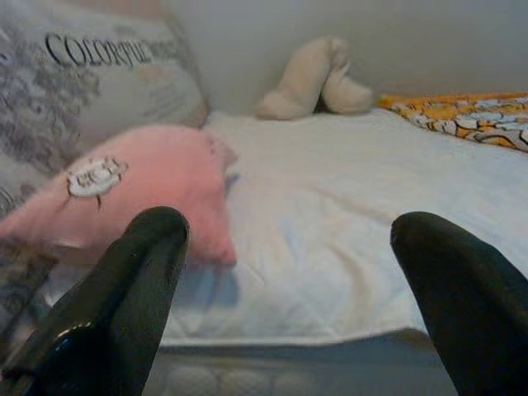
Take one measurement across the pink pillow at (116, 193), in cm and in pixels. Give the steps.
Real size ≈ 23.7 cm
Edge pixels: (35, 193), (225, 195)
Apparent size = √((225 − 35)² + (195 − 193)²) = 190 px
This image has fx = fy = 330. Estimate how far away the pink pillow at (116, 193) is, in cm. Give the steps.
Distance = focal length × real size ÷ apparent size = 330 × 23.7 ÷ 190 = 41.2 cm
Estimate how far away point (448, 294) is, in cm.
7.7
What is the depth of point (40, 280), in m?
0.408
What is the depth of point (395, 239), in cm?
10.3
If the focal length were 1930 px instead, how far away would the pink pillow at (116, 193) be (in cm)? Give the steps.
Distance = focal length × real size ÷ apparent size = 1930 × 23.7 ÷ 190 = 240.7 cm
